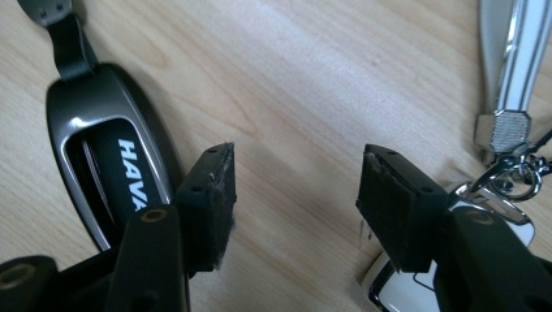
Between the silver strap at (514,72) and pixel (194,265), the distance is 13.7 cm.
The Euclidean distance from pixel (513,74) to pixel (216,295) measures 15.1 cm.
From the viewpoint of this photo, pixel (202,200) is 6.0 cm away.
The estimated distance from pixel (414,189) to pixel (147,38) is 11.8 cm.
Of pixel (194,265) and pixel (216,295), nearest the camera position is pixel (194,265).
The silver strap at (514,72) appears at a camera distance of 11.2 cm.
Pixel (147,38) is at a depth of 12.0 cm.
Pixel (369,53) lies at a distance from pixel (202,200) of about 10.1 cm.
